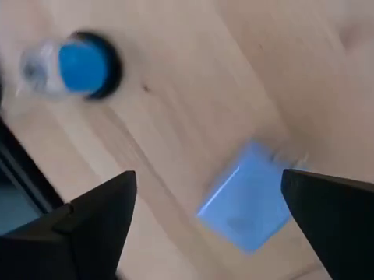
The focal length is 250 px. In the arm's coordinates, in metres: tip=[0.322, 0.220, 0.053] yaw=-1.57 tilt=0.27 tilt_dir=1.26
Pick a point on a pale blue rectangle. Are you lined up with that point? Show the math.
Pale blue rectangle: at (243, 206)
Going straight down, the gripper lands at: (229, 141)
Offset right in the picture ≈ 0.013 m
Offset up in the picture ≈ -0.036 m
Picture right, in the arm's axes = (cos(yaw), sin(yaw)) = (cos(-1.57), sin(-1.57)) = (0.001, -1.000)
Picture up, in the arm's axes = (-sin(yaw), cos(yaw)) = (1.000, 0.001)
Move = offset right × picture right + offset up × picture up = 0.013 × (0.001, -1.000) + (-0.036) × (1.000, 0.001) = (-0.036, -0.013) m
Target = tip + move = (0.322, 0.220) + (-0.036, -0.013) = (0.286, 0.207) m
Distance to move = √((-0.036)² + (-0.013)²) = 0.038 m
Lined up (within 0.02 m)? 0.038 ≥ 0.02, so no
